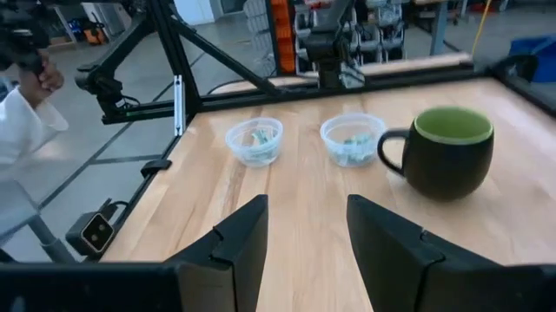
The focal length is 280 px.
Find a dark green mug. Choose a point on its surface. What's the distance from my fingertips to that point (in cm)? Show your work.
Where the fingertips would meet: at (306, 205), depth: about 10.9 cm
Dark green mug: at (466, 142), depth: about 30.9 cm
Ahead = object depth - fingertip depth = 30.9 - 10.9 = 20.0 cm
Right of the fingertips: about 19.6 cm
Down from the fingertips: about -3.5 cm
Straight-line distance = sqrt(ahead^2 + right^2 + down^2) = sqrt(20.0^2 + 19.6^2 + (-3.5)^2) = 28.2 cm
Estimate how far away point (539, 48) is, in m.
2.146
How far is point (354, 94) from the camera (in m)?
0.677
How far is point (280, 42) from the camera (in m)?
2.451
